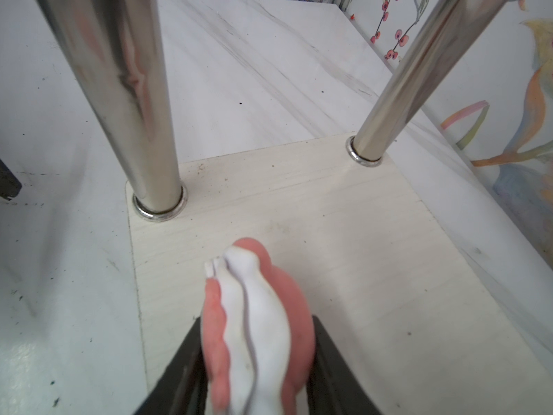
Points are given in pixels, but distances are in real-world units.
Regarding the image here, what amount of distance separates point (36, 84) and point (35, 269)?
20.1 centimetres

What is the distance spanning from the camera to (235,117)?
27.0cm

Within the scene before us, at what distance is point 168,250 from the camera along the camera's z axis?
12.2cm

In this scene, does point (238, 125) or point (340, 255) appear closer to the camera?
point (340, 255)

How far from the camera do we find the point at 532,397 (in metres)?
0.138

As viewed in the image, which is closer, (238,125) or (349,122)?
(238,125)

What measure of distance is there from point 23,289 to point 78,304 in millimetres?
39

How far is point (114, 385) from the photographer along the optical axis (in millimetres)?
141

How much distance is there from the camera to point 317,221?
15.5cm

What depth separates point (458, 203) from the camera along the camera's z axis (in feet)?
0.961

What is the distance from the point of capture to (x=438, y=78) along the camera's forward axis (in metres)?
0.142

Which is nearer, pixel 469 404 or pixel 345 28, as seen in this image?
pixel 469 404

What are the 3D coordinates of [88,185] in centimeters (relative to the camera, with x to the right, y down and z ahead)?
(-16.7, -1.9, 19.1)

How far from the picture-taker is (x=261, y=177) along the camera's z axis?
16.0 centimetres

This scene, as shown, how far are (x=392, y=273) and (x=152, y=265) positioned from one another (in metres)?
0.139

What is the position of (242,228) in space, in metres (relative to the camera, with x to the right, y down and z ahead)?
(-0.021, 0.011, 0.139)

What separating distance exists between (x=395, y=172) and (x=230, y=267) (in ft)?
0.548
